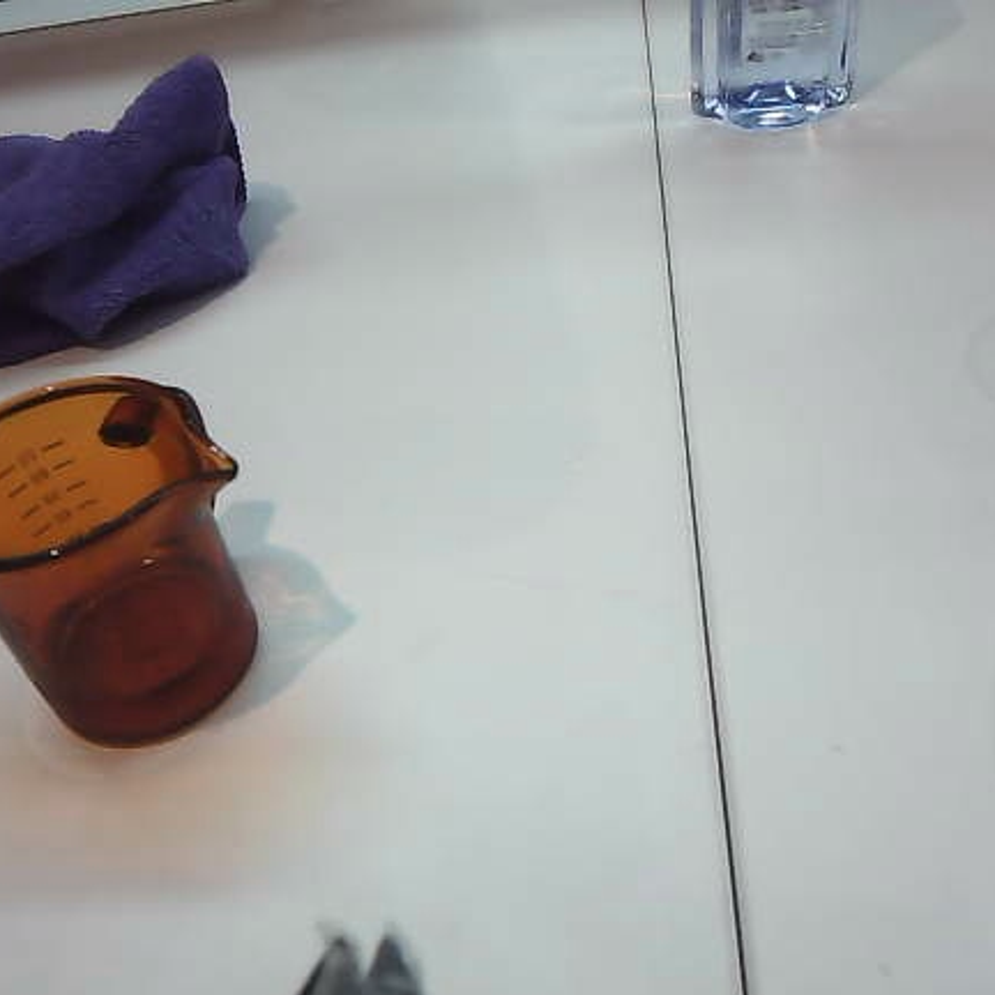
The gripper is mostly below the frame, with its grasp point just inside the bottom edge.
The purple cloth at x=31, y=240 closer than 70 centimeters to the fingertips?
Yes
The small amber measuring cup at x=67, y=505 sideways from the fingers: how far?
8.4 centimeters left
How far does the hand need to go straight ahead to be even with the small amber measuring cup at x=67, y=505?
14.3 centimeters
